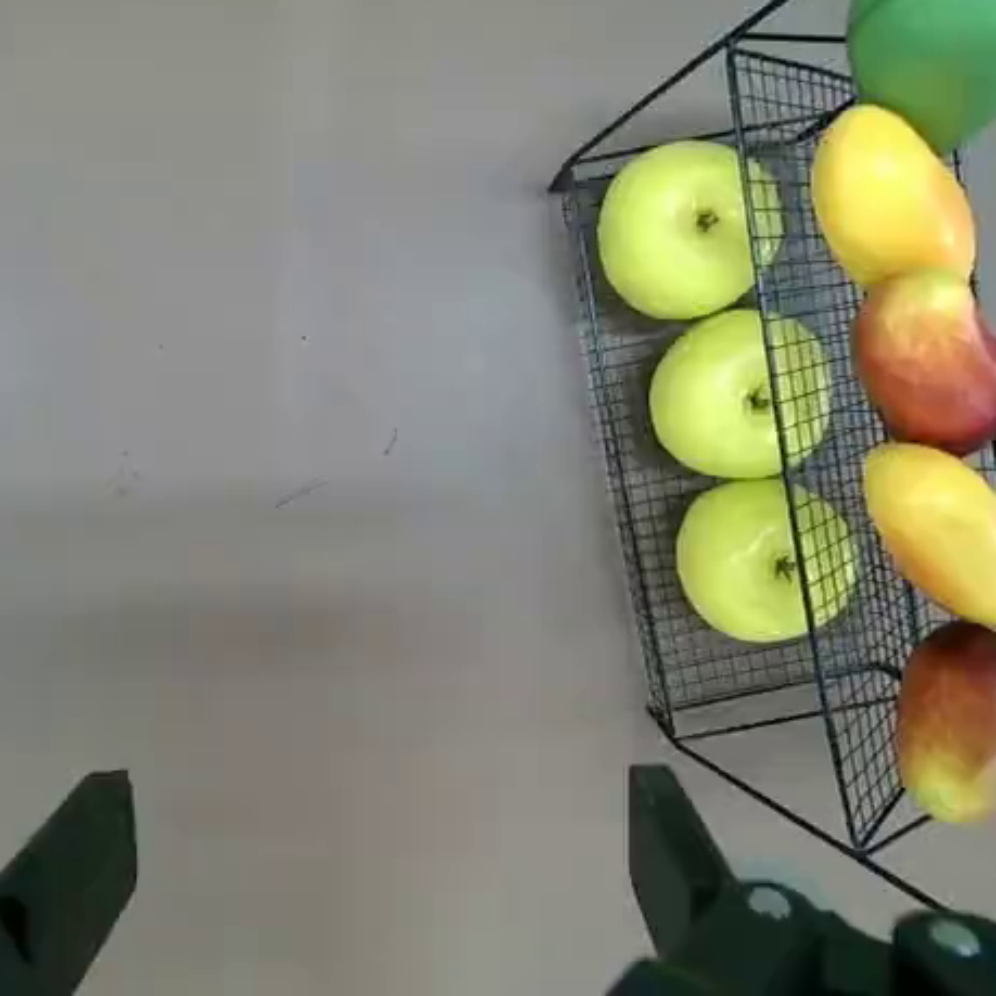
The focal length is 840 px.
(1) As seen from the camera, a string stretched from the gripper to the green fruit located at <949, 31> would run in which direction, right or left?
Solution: Right
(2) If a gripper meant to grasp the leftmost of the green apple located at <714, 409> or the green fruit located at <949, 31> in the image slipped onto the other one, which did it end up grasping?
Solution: The green fruit
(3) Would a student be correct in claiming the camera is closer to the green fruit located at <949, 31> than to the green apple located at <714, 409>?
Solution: Yes
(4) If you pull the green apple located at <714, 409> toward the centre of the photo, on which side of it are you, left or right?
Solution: Left
